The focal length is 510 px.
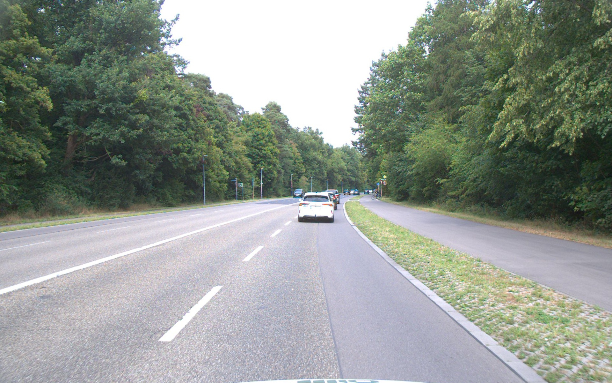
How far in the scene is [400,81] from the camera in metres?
53.2

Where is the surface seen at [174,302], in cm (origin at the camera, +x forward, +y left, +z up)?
(689, 183, -145)

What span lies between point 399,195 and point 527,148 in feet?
142

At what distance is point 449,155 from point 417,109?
45.8 feet

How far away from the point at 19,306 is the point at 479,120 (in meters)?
26.0

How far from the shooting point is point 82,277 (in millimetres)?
8812

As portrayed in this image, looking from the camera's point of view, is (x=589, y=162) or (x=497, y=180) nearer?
(x=589, y=162)

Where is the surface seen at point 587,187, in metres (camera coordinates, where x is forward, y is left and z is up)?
(17.19, -9.24, 0.03)

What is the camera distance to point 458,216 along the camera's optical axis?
92.2ft

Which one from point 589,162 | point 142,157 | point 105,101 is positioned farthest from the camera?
point 142,157

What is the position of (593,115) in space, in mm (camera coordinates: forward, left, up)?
(15060, -8280, 2032)

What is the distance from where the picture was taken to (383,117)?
5854cm

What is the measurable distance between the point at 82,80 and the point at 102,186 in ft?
30.2

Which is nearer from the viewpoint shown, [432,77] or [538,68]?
[538,68]

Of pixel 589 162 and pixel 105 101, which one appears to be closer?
pixel 589 162

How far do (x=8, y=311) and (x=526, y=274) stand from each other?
26.8 feet

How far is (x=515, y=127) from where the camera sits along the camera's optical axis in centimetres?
1734

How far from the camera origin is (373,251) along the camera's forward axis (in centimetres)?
1319

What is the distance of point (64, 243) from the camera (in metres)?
14.3

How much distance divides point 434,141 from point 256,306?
113 ft

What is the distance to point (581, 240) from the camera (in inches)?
586

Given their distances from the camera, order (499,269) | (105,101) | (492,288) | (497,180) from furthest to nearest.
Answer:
1. (105,101)
2. (497,180)
3. (499,269)
4. (492,288)

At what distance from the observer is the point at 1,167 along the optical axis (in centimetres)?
2676
